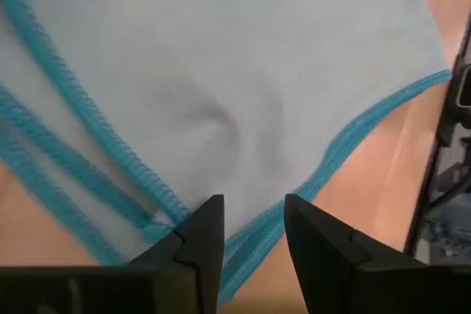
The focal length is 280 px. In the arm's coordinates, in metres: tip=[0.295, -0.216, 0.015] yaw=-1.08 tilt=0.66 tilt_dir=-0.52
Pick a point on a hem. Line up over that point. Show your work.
Hem: pixel (253, 231)
Where the gripper would land: (233, 203)
Gap right in the picture ~ 0.011 m
Gap up in the picture ~ -0.014 m
Picture right, in the arm's axes = (cos(yaw), sin(yaw)) = (cos(-1.08), sin(-1.08)) = (0.471, -0.882)
Picture up, in the arm's axes = (-sin(yaw), cos(yaw)) = (0.882, 0.471)
Move = gap right * picture right + gap up * picture up = 0.011 * (0.471, -0.882) + (-0.014) * (0.882, 0.471) = (-0.007, -0.016) m
New position = tip + move = (0.295, -0.216) + (-0.007, -0.016) = (0.288, -0.232) m
Distance to move = sqrt((-0.007)**2 + (-0.016)**2) = 0.017 m
Lined up already (within 0.02 m)? 0.017 < 0.02, so yes
